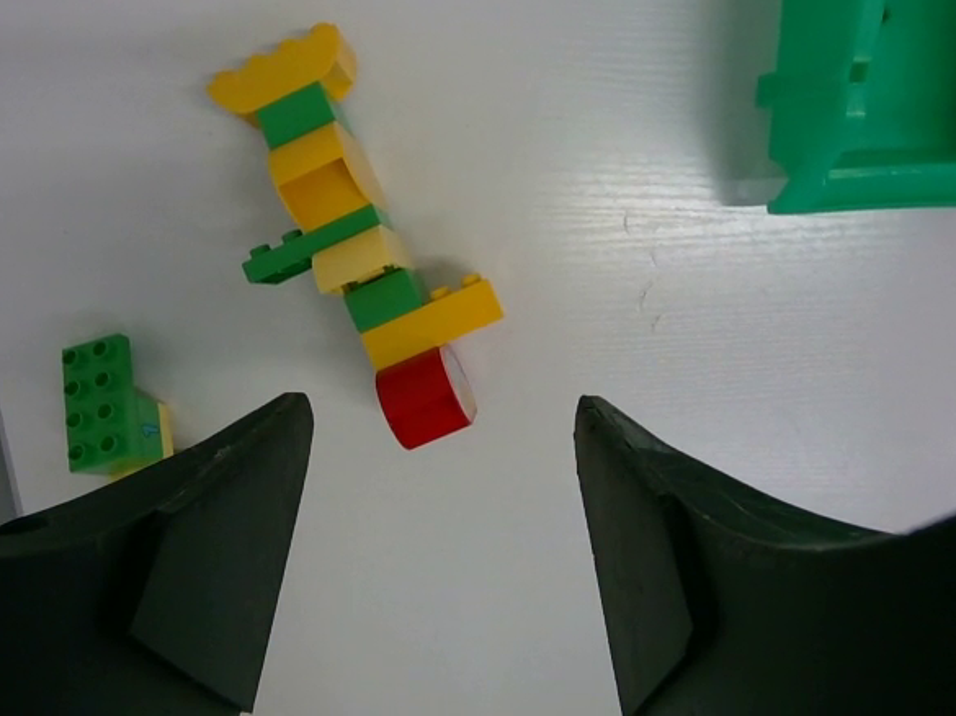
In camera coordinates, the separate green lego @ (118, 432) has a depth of 302 mm.
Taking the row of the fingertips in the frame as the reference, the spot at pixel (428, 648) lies below it.
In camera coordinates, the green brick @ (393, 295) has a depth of 286 mm.
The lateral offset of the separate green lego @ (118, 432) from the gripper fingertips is 159 mm left.
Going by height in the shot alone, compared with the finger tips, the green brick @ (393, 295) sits higher.
